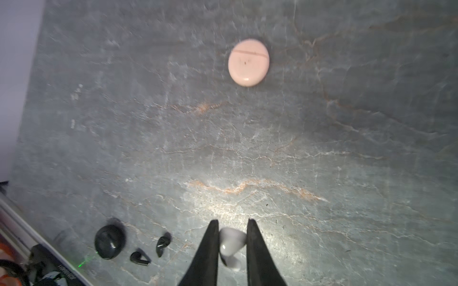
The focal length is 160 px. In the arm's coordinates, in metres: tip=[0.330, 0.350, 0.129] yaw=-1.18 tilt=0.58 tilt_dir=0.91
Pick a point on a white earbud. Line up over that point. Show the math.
White earbud: pixel (231, 241)
Spot straight below the gripper: (229, 229)
Gap right in the image ≈ 0.005 m
Gap up in the image ≈ 0.002 m
Image right, in the arm's axes = (cos(yaw), sin(yaw)) = (cos(-1.18), sin(-1.18)) = (0.381, -0.925)
Image up, in the arm's axes = (-sin(yaw), cos(yaw)) = (0.925, 0.381)
Move = gap right × image right + gap up × image up = 0.005 × (0.381, -0.925) + 0.002 × (0.925, 0.381) = (0.004, -0.004) m
New position = tip + move = (0.330, 0.350) + (0.004, -0.004) = (0.334, 0.346) m
Length of the move = √(0.004² + (-0.004)²) = 0.006 m
Lined up to begin with (within 0.02 m)? 0.006 < 0.02, so yes
